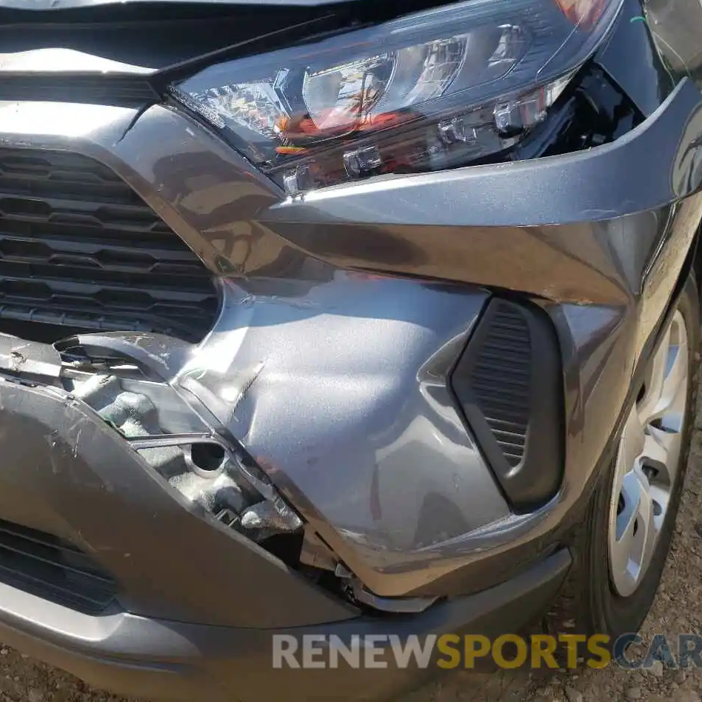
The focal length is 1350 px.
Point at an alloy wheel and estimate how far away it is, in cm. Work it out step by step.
Location: (650, 460)
Endpoints: (622, 595), (679, 311)
Apparent size = sqrt((679 - 622)^2 + (595 - 311)^2) = 290 px
Actual size: about 50.5 cm
Depth = focal length * actual size / apparent size = 1350 * 50.5 / 290 = 235.1 cm
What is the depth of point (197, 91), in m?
1.864
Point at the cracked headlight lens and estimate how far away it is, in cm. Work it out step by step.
Location: (409, 87)
Endpoints: (224, 133), (608, 30)
Apparent size = sqrt((608 - 224)^2 + (133 - 30)^2) = 398 px
Actual size: about 55.2 cm
Depth = focal length * actual size / apparent size = 1350 * 55.2 / 398 = 187.2 cm
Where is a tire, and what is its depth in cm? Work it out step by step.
Location: (606, 506)
Endpoints: (592, 634), (692, 278)
Apparent size = sqrt((692 - 592)^2 + (634 - 278)^2) = 370 px
Actual size: about 60.3 cm
Depth = focal length * actual size / apparent size = 1350 * 60.3 / 370 = 220.0 cm
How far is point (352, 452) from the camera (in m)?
1.733
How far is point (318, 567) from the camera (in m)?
1.777
